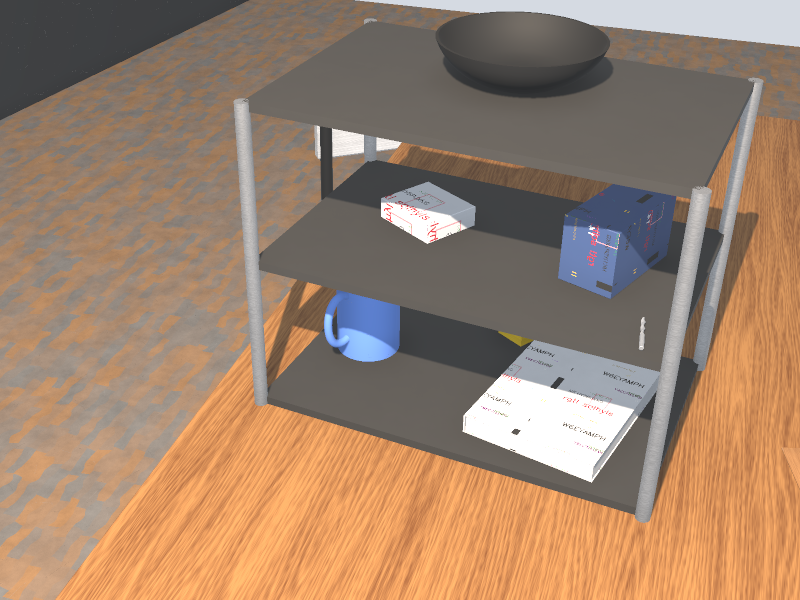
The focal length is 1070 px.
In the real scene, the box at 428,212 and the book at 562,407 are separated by 0.27 meters, point to point.
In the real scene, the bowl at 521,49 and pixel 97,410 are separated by 1.78 meters, point to point.
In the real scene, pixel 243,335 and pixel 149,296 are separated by 0.36 meters, point to point.
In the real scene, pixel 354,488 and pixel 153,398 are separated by 1.63 meters, point to point.
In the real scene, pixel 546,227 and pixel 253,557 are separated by 0.51 meters, point to point.
